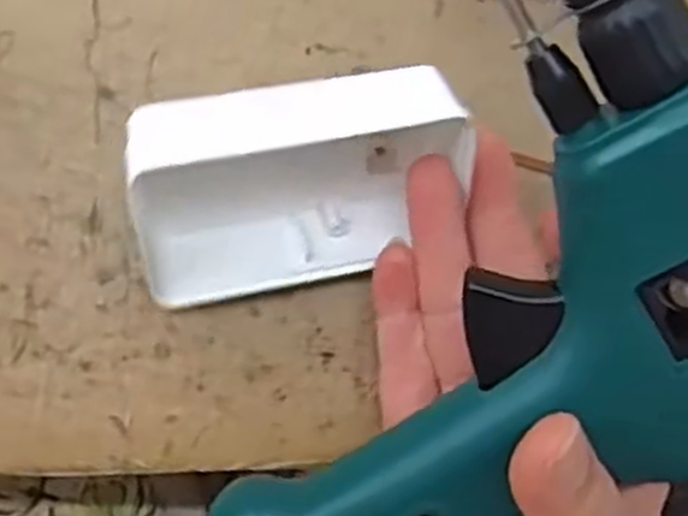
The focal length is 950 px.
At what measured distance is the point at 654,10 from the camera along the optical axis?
0.184 m

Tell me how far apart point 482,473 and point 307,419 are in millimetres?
76

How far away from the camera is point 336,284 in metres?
0.289

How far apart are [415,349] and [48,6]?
0.491 feet

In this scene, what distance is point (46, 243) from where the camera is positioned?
284 mm

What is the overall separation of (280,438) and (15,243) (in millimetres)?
97

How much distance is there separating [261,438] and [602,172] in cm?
13.8

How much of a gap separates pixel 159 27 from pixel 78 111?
0.116 feet

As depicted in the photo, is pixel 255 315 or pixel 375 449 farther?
pixel 255 315

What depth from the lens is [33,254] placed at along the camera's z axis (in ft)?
0.929

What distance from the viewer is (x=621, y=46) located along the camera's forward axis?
0.613 ft

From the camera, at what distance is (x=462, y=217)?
259mm

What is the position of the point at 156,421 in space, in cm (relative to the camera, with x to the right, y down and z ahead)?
(-5.5, 4.8, 28.3)

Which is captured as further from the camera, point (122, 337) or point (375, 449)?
point (122, 337)

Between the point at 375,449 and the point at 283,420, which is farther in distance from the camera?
the point at 283,420

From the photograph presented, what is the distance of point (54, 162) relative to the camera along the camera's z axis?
285mm

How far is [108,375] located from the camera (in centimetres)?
28.3

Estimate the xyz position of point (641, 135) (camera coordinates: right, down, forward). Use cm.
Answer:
(6.0, -2.5, 19.1)

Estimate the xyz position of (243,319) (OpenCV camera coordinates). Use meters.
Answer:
(-0.030, 0.018, 0.288)

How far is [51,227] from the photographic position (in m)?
0.284

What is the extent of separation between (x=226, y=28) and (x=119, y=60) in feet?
0.111
